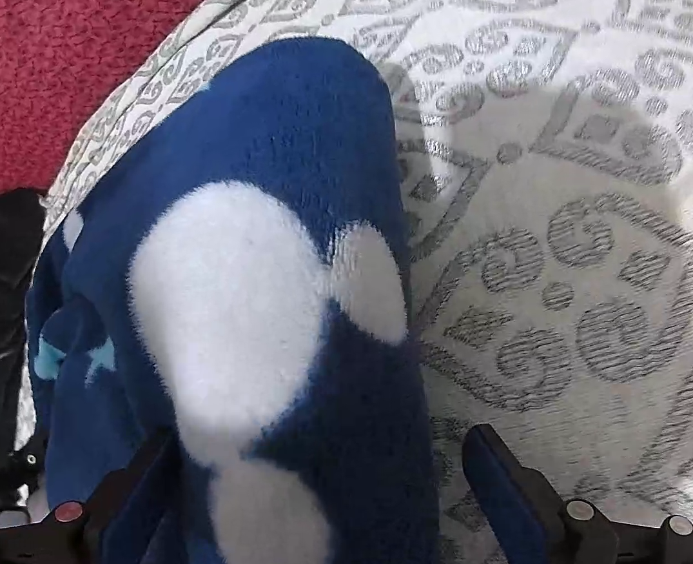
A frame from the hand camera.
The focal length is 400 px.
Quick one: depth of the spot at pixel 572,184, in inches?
4.7

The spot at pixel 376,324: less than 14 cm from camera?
Yep

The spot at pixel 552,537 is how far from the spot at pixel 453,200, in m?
0.115

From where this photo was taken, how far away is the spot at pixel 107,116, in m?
0.400

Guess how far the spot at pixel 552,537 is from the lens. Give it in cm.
5.7

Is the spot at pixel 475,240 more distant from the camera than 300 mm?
Nope

